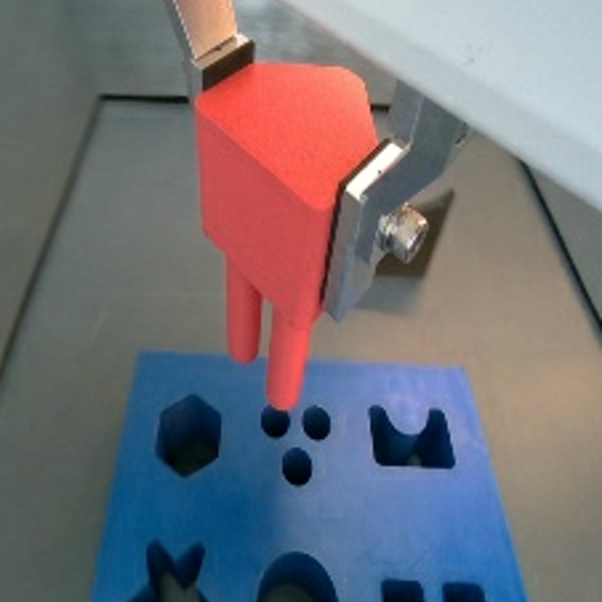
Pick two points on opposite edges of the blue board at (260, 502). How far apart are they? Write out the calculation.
Real size ≈ 22.6 cm
Opposite edges: (113, 502), (499, 502)
Size in pixels = 499 - 113 = 386 px
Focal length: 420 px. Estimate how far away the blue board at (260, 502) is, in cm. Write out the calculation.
Distance from the camera = focal length · real size / size in pixels = 420 · 22.6 / 386 = 24.6 cm
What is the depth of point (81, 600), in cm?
25.8
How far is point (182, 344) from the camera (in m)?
0.35
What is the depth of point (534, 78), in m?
0.06
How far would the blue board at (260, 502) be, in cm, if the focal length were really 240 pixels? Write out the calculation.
Distance from the camera = focal length · real size / size in pixels = 240 · 22.6 / 386 = 14.1 cm
